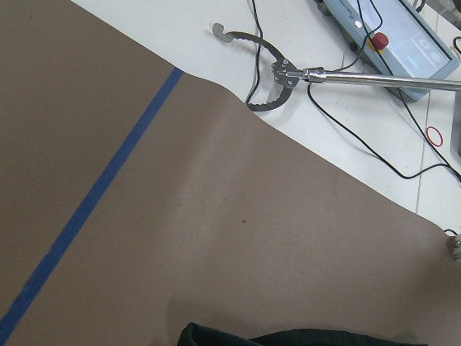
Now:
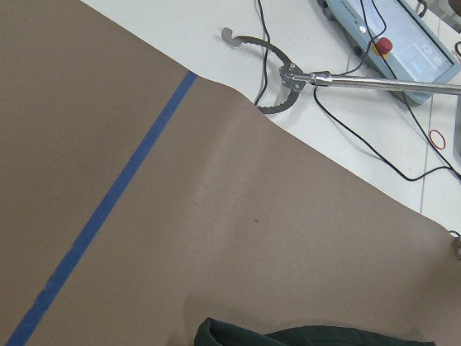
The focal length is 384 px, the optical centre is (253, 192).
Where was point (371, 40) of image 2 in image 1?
[367, 36]
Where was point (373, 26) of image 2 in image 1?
[369, 20]
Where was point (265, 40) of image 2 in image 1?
[258, 35]
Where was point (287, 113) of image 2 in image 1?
[280, 111]
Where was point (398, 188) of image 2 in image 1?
[393, 187]
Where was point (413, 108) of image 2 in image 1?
[410, 105]
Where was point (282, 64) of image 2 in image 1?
[274, 60]
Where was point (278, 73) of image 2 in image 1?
[270, 70]
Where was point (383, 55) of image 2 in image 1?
[379, 51]
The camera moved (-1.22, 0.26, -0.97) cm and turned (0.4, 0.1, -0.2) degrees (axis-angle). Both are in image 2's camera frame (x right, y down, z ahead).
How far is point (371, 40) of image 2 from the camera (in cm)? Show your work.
Same point in image 1: (367, 36)
Lens distortion: small
Corrected for the turn = (367, 36) rotated by (-0.4, -0.1, 0.2) degrees = (366, 40)
Shift in x = 366 - 371 = -5 px, too small to triangulate
Depth by eye ≈ 69.3 cm
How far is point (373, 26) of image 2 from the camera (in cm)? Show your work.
Same point in image 1: (369, 20)
Lens distortion: small
Corrected for the turn = (369, 20) rotated by (-0.4, -0.1, 0.2) degrees = (369, 24)
Shift in x = 369 - 373 = -4 px, too small to triangulate
Depth by eye ≈ 72.2 cm
